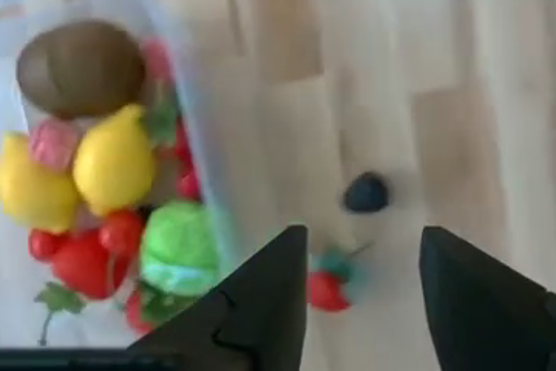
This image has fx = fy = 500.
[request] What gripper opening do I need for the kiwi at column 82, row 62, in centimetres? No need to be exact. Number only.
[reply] 6
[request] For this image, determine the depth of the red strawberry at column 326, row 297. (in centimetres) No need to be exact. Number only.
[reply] 27
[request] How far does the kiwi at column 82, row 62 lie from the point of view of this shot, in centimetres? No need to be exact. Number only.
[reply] 25
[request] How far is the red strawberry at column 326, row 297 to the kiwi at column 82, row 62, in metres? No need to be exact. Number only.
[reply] 0.17
